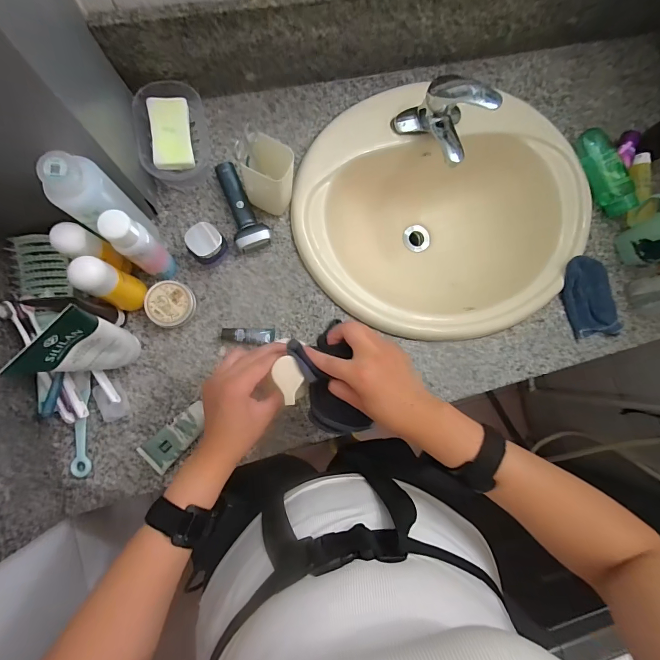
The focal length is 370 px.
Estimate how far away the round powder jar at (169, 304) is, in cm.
55.9
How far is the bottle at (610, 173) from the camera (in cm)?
67.4
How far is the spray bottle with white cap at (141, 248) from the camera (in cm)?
50.4
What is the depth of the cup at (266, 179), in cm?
55.1
